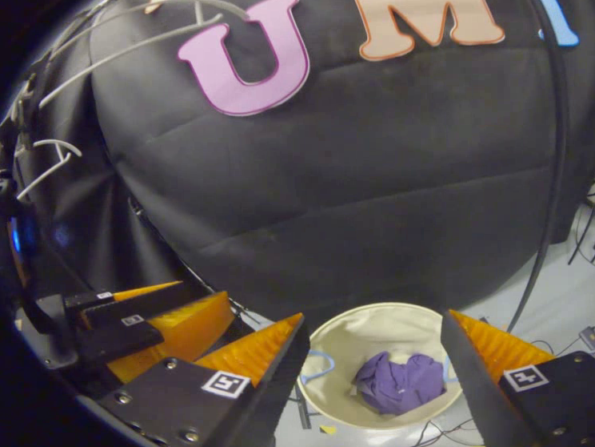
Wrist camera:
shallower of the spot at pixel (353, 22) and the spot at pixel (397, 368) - the spot at pixel (353, 22)
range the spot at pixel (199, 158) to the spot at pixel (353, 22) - 46.9 cm
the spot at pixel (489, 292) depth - 79.2 cm
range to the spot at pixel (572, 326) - 52.9 cm
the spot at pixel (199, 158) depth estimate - 57.0 cm
